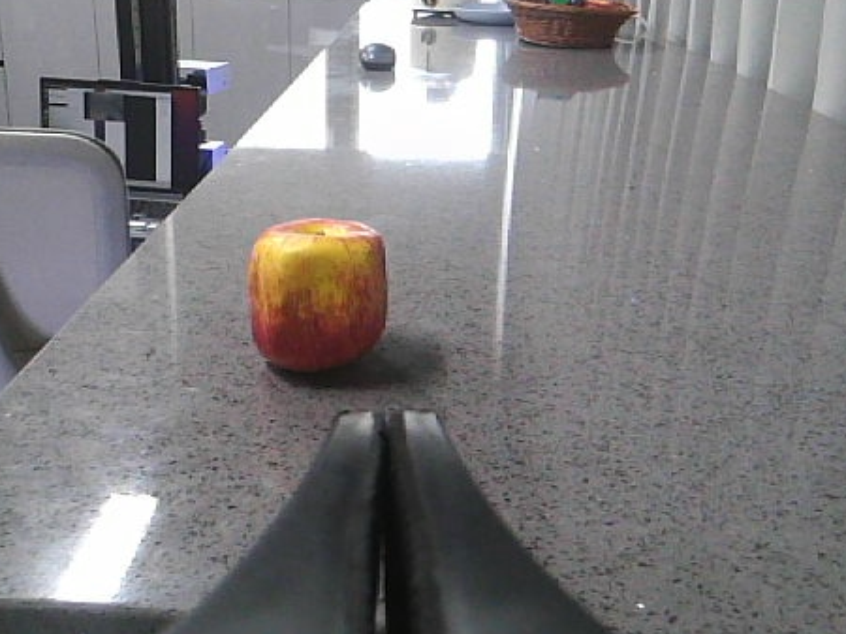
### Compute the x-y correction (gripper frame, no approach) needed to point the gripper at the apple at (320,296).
0.028m to the left, 0.103m down

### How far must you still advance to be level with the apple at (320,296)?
0.281m

